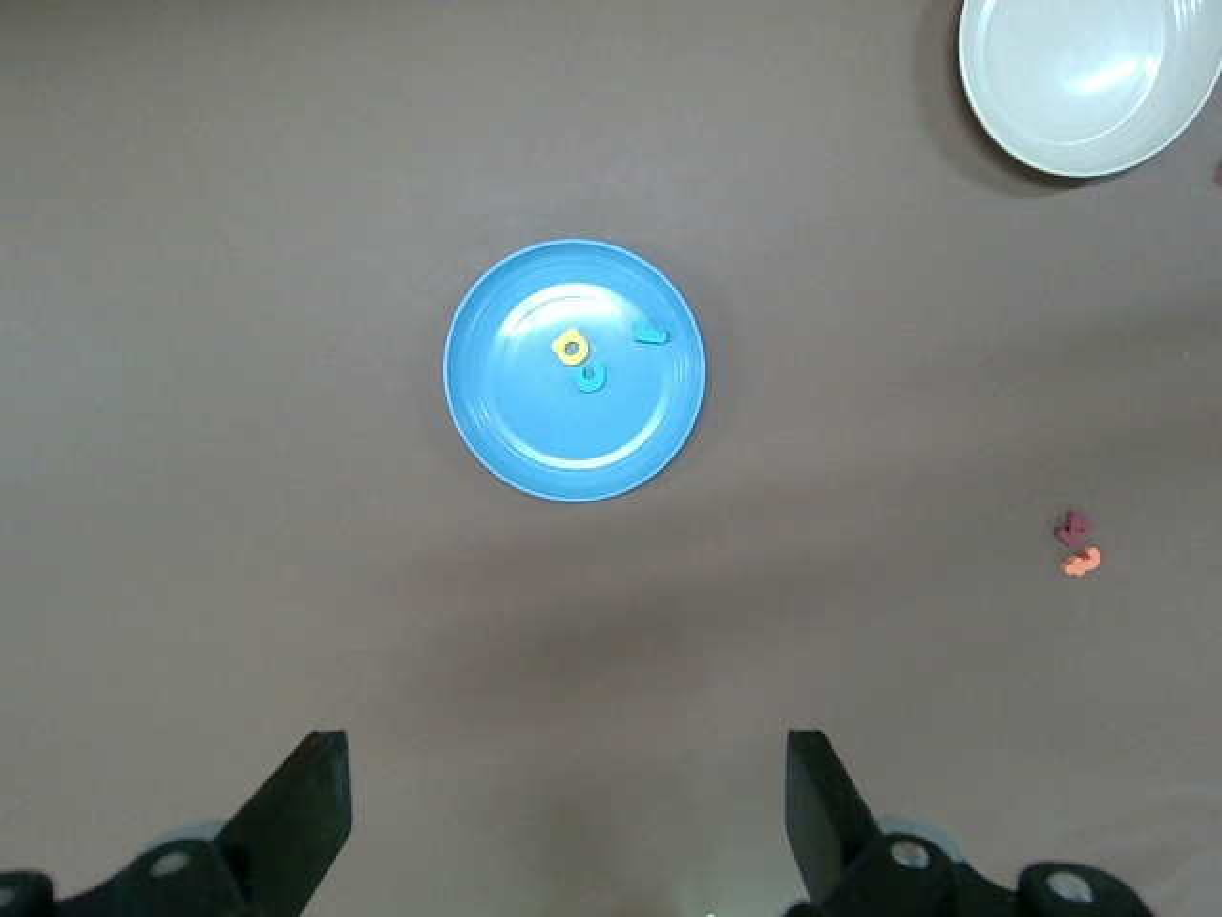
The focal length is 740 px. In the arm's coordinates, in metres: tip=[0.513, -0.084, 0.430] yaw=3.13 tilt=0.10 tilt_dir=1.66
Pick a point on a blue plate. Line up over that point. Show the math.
Blue plate: pixel (575, 352)
Going straight down, the gripper lands at: (598, 443)
Gap right in the image ≈ -0.016 m
Gap up in the image ≈ 0.072 m
Image right, in the arm's axes = (cos(yaw), sin(yaw)) = (cos(3.13), sin(3.13)) = (-1.000, 0.012)
Image up, in the arm's axes = (-sin(yaw), cos(yaw)) = (-0.012, -1.000)
Move = gap right * image right + gap up * image up = -0.016 * (-1.000, 0.012) + 0.072 * (-0.012, -1.000) = (0.015, -0.072) m
Goal = tip + move = (0.513, -0.084) + (0.015, -0.072) = (0.528, -0.156) m
Length of the move = sqrt(0.015^2 + (-0.072)^2) = 0.074 m
Lined up before the move (within 0.02 m)? 0.074 >= 0.02, so no
